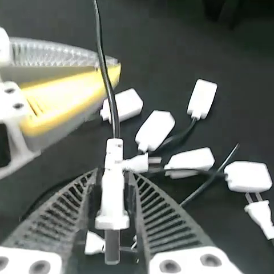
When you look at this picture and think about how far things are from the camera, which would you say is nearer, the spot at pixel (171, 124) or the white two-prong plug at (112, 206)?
white two-prong plug at (112, 206)

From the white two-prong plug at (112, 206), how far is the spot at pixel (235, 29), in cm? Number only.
43.1

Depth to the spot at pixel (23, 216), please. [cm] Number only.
28.1

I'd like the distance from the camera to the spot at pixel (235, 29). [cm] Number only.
44.6

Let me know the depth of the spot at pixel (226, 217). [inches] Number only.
11.6

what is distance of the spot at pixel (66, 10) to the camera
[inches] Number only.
17.4

